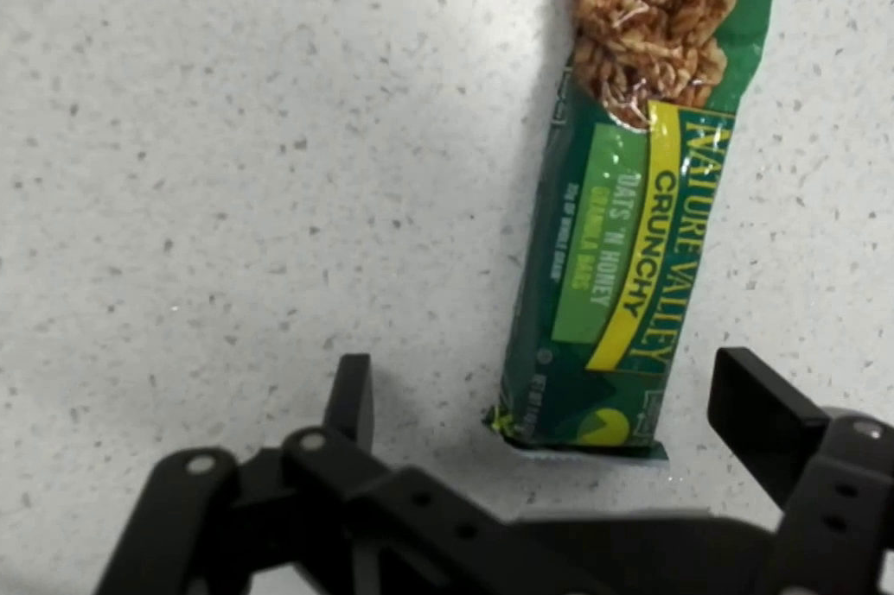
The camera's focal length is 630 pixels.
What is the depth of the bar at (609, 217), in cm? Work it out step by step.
Physical span: about 4.3 cm
Endpoints: (533, 201), (704, 237)
Span in pixels = sqrt((704 - 533)^2 + (237 - 201)^2) = 175 px
Distance = focal length * physical span / span in pixels = 630 * 4.3 / 175 = 15.5 cm
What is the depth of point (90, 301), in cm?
15.8
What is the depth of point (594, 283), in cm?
15.6
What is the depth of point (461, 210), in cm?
16.6
